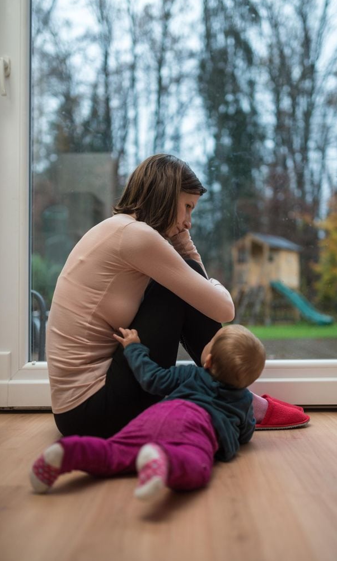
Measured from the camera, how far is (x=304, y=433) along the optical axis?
61.1 inches

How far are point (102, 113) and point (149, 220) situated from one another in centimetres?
72

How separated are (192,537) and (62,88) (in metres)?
1.63

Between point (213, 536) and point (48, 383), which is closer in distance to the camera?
point (213, 536)

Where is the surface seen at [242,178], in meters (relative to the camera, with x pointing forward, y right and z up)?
(2.01, 0.29, 0.39)

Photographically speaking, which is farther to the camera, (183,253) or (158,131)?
(158,131)

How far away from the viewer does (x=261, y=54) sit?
1973 millimetres

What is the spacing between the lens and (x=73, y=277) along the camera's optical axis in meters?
1.40

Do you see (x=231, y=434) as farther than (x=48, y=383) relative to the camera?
No

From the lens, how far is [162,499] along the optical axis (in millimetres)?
1017

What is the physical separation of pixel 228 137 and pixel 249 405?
1.08 metres

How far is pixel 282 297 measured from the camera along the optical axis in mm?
2021

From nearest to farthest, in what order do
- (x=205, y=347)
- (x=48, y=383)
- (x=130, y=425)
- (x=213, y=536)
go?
(x=213, y=536), (x=130, y=425), (x=205, y=347), (x=48, y=383)

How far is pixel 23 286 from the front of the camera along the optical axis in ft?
6.14

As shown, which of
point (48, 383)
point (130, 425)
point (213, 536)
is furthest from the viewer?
point (48, 383)

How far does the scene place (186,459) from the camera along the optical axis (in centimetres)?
102

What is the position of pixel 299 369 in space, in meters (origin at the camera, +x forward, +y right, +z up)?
(1.87, 0.47, -0.32)

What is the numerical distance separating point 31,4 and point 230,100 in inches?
31.9

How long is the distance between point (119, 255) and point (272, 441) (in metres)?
0.68

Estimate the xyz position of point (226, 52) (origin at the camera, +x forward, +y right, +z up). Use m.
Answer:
(1.98, 0.22, 0.87)

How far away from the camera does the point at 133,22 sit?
1.95m

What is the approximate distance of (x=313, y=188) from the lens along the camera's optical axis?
6.62 ft

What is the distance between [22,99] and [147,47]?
1.68 feet
